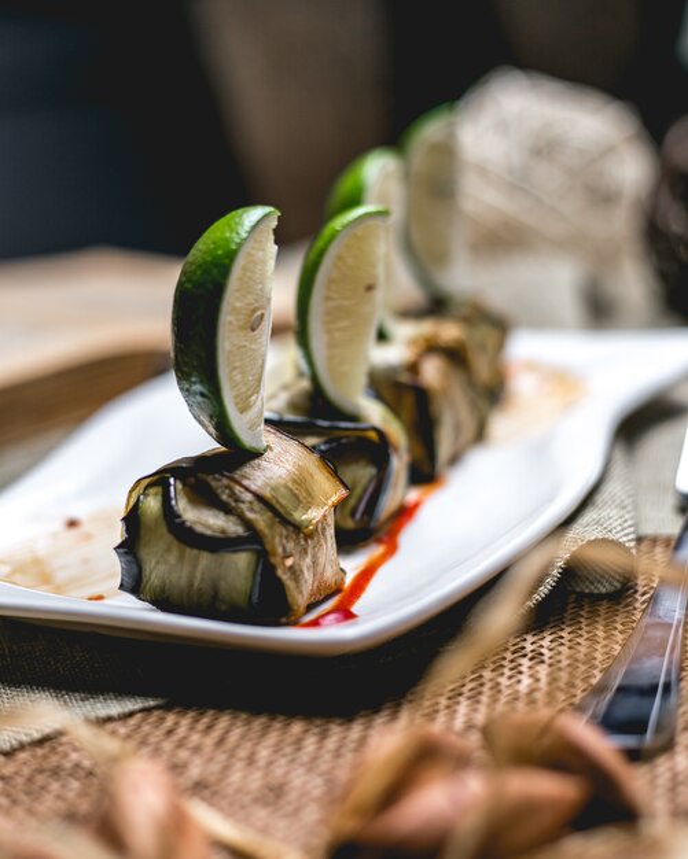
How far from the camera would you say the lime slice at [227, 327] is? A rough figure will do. 14 in
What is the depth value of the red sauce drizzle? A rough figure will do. 16 in
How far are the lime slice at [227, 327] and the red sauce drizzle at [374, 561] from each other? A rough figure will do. 3 in
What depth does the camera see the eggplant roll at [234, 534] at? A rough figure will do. 14 in
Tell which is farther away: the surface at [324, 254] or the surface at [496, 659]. the surface at [324, 254]
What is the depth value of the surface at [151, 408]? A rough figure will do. 20 in
